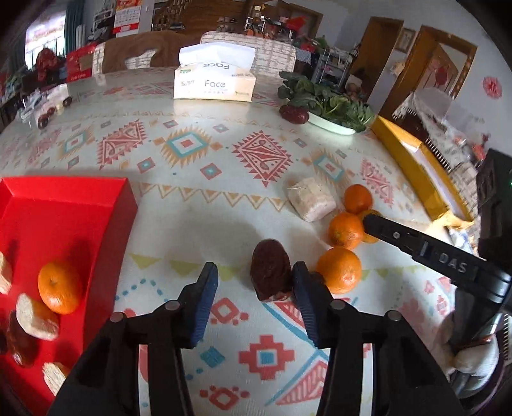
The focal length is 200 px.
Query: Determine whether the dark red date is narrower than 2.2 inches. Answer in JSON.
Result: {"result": true}
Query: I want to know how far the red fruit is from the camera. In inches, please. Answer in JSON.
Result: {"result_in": 11}
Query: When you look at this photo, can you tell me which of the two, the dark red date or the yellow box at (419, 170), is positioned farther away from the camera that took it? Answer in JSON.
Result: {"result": "yellow box"}
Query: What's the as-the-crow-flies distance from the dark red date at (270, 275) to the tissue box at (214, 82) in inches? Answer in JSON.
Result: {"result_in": 12}
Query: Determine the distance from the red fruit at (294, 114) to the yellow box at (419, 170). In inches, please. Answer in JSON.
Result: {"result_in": 10}
